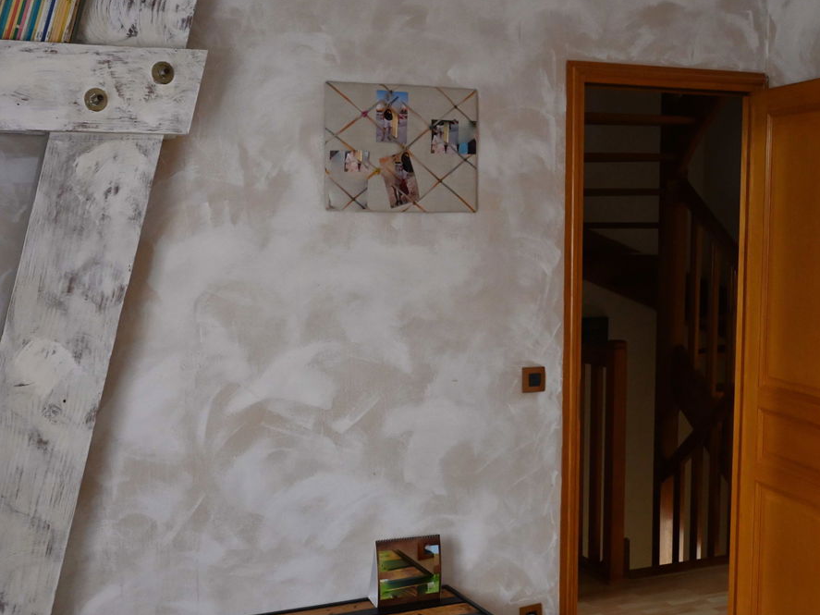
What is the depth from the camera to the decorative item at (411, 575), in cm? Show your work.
Edge pixels: (407, 537), (407, 603)
True span across the view ≈ 20.8 cm
Apparent span = 603 - 537 = 66 px
Focal length ≈ 1150 px
Distance = focal length * true span / apparent span = 1150 * 20.8 / 66 = 362.4 cm
